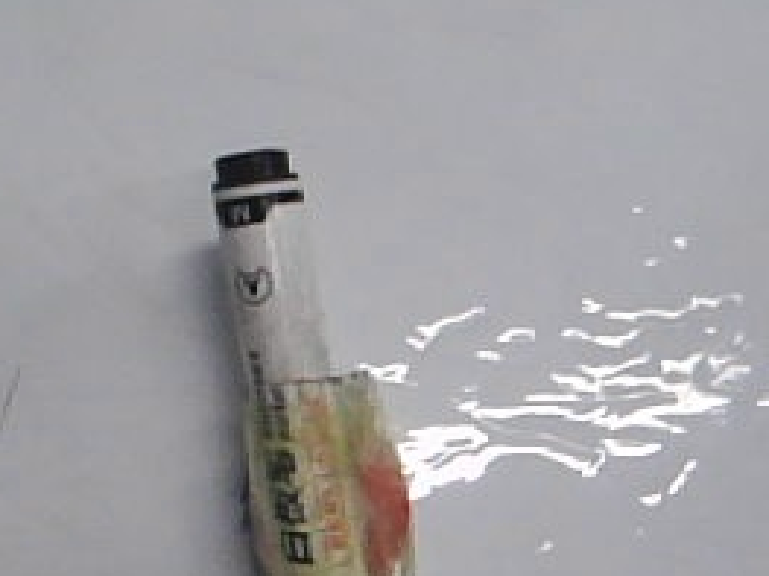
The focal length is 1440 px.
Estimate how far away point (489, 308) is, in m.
0.278
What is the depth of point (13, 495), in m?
0.264
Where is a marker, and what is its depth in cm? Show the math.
Location: (302, 486)
Opposite edges: (257, 533), (358, 519)
Apparent span = sqrt((358 - 257)^2 + (533 - 519)^2) = 102 px
Real span: about 1.8 cm
Depth = focal length * real span / apparent span = 1440 * 1.8 / 102 = 25.4 cm
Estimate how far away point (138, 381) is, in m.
0.267
